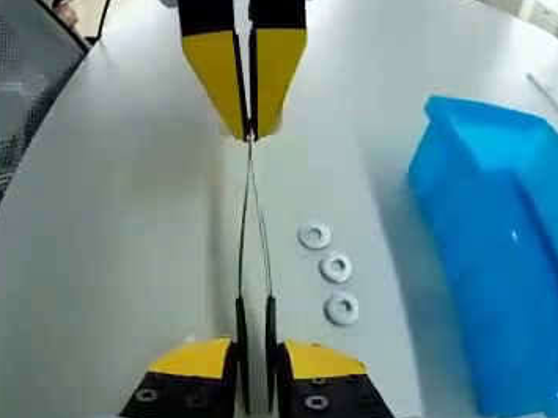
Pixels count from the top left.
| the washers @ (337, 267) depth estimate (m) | 0.154 |
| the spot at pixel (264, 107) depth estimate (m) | 0.130 |
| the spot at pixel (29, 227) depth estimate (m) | 0.144 |
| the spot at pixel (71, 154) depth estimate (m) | 0.179 |
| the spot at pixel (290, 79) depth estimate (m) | 0.125 |
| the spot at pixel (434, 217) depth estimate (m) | 0.166 |
